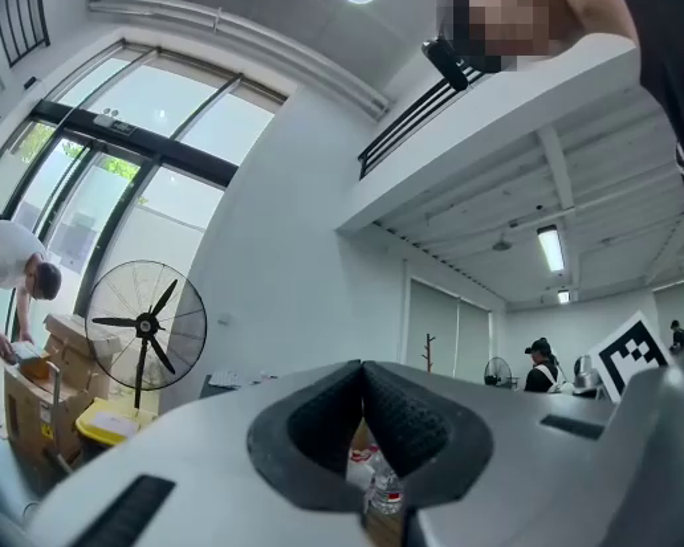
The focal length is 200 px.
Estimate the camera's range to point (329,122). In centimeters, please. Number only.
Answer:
257
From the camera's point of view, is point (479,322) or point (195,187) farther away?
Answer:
point (479,322)
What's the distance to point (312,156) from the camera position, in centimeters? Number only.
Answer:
231
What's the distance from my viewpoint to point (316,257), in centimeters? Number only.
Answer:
212
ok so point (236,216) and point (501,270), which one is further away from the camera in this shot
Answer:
point (501,270)
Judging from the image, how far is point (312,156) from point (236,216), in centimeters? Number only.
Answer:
125
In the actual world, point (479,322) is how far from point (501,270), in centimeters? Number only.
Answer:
159
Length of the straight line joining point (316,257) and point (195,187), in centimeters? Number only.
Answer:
161
